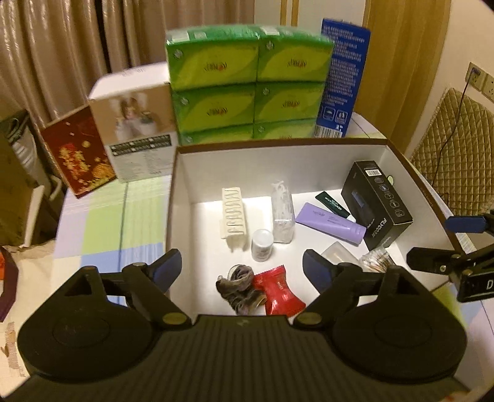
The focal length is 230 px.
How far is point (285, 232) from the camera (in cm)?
30.7
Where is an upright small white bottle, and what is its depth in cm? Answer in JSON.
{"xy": [261, 245], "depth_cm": 27.8}
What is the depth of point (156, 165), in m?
0.40
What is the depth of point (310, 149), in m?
0.32
